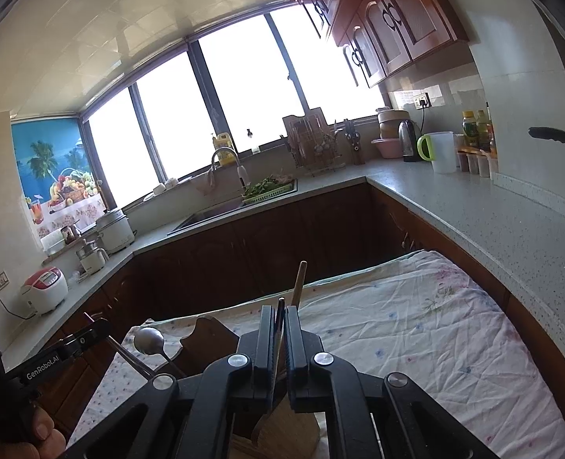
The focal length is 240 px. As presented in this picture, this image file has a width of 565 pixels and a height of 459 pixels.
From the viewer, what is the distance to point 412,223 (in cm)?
66.8

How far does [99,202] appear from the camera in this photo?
5.942 ft

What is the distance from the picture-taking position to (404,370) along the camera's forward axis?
24.4cm

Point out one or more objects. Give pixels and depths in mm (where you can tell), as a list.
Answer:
- metal spoon [149, 340]: 211 mm
- holder [290, 440]: 144 mm
- thin dark utensil [277, 334]
- wooden handle [300, 283]
- stone counter [487, 224]
- clothed table [408, 334]: 295 mm

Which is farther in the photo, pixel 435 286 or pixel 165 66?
pixel 165 66

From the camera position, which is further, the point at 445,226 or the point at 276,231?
the point at 276,231

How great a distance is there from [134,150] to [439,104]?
2323 millimetres

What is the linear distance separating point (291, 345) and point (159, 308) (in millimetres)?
1619

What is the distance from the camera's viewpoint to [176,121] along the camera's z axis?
1.751m

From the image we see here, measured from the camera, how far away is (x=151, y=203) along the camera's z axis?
5.889 ft

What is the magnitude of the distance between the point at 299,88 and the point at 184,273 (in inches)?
60.28

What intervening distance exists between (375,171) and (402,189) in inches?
16.02

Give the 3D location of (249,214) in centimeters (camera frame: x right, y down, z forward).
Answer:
(-16.1, -7.4, 119.6)

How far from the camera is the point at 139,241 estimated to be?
150.9 cm

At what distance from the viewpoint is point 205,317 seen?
0.187 metres

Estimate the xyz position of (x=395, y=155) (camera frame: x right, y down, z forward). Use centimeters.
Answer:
(67.5, -45.4, 130.4)

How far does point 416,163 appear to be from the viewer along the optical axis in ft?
3.474

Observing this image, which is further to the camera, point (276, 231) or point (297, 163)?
point (297, 163)
